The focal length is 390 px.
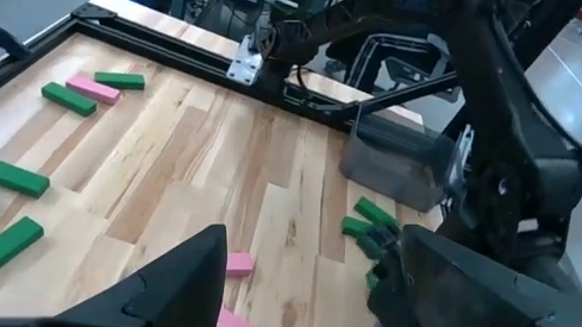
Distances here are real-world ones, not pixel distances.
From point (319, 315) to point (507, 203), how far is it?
0.826 ft

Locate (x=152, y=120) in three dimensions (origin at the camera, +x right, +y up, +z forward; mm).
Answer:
(-216, 67, 601)

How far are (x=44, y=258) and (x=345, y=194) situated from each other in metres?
0.427

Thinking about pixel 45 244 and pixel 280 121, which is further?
pixel 280 121

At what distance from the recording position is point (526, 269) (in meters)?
0.312

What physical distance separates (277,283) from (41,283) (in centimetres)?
25.8

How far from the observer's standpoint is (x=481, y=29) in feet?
1.145

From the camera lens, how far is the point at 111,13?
73.8 centimetres

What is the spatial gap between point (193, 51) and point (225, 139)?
0.231 meters

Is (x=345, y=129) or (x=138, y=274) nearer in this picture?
(x=138, y=274)

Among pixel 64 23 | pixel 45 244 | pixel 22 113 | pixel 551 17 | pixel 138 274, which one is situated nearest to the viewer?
pixel 138 274

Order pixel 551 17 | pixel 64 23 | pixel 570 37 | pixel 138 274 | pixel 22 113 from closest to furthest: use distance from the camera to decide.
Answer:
pixel 138 274 → pixel 22 113 → pixel 551 17 → pixel 64 23 → pixel 570 37

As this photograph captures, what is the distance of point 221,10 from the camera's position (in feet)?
8.090

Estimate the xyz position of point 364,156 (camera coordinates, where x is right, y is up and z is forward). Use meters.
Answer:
(0.119, 0.011, 0.631)

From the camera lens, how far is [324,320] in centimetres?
46.0

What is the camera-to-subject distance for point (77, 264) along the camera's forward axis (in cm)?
40.5

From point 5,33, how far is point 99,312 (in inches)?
26.19

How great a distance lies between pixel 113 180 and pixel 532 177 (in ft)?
1.526

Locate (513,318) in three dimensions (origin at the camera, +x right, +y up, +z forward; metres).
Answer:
(0.037, -0.026, 0.063)

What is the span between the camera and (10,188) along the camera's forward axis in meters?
0.437

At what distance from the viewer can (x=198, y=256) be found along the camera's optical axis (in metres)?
0.081

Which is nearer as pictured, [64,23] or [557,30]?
[557,30]

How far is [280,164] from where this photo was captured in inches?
24.81
